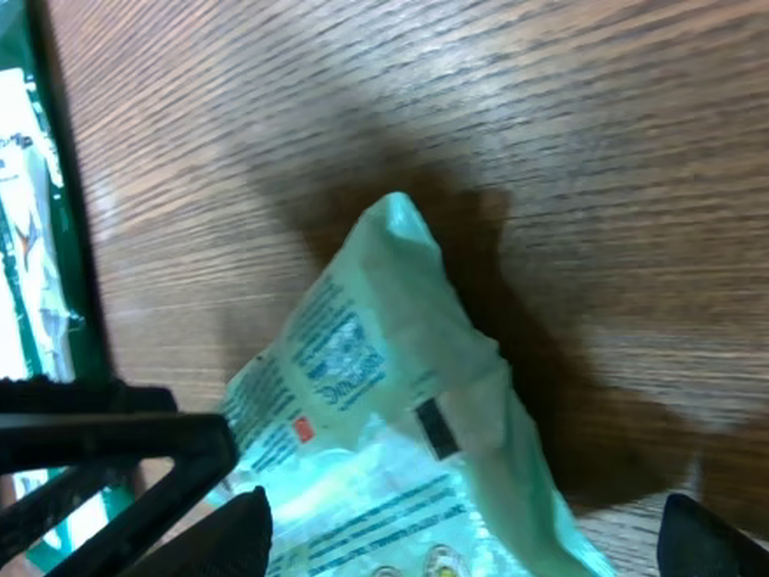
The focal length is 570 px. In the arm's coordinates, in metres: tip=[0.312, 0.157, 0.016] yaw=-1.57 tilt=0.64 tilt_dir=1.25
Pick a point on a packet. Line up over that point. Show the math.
Packet: at (425, 534)
Going straight down, the gripper lands at: (480, 507)
Gap right in the picture ≈ -0.014 m
Gap up in the picture ≈ -0.011 m
Picture right, in the arm's axes = (cos(yaw), sin(yaw)) = (cos(-1.57), sin(-1.57)) = (0.001, -1.000)
Picture up, in the arm's axes = (-sin(yaw), cos(yaw)) = (1.000, 0.001)
Move = gap right · picture right + gap up · picture up = -0.014 · (0.001, -1.000) + (-0.011) · (1.000, 0.001) = (-0.011, 0.014) m
New position = tip + move = (0.312, 0.157) + (-0.011, 0.014) = (0.301, 0.171) m
Length of the move = √((-0.011)² + 0.014²) = 0.018 m
Lined up already (within 0.02 m)? 0.018 < 0.02, so yes
